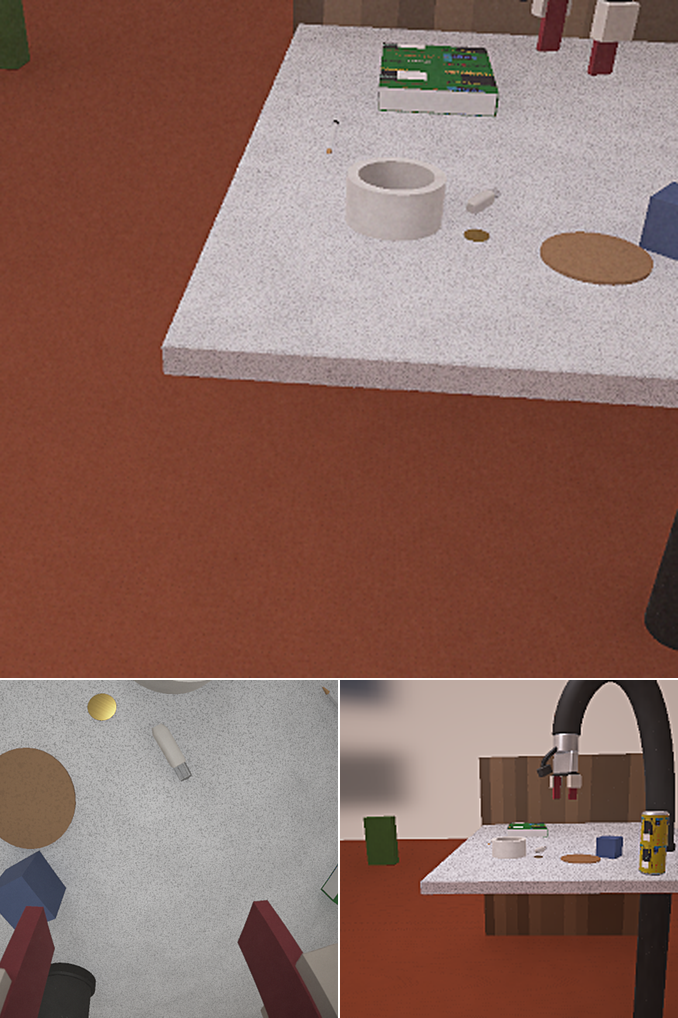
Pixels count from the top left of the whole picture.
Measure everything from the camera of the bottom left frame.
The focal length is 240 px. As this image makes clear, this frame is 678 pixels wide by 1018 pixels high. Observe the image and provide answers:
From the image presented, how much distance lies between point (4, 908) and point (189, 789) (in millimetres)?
214

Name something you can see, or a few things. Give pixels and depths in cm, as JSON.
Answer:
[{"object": "plug", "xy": [171, 751], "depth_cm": 19.4}, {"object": "coaster", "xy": [27, 798], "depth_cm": 19.5}, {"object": "cube", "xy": [27, 889], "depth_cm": 18.2}, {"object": "coin", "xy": [101, 707], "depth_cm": 17.7}]

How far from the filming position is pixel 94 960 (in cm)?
30.5

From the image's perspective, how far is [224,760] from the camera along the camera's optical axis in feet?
0.72

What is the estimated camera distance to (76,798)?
209mm

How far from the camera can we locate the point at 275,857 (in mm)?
280

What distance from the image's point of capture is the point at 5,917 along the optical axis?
7.50 inches

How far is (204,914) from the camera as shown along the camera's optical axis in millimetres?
297

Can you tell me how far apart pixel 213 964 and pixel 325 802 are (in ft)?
0.93

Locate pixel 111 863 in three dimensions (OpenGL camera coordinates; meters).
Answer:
(-0.060, -0.015, -0.244)

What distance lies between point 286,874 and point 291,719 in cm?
18.9

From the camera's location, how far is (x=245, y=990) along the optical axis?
1.356 feet

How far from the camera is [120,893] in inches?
10.30

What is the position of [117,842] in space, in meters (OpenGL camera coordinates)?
(-0.052, 0.007, -0.235)

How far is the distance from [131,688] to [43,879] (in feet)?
0.65
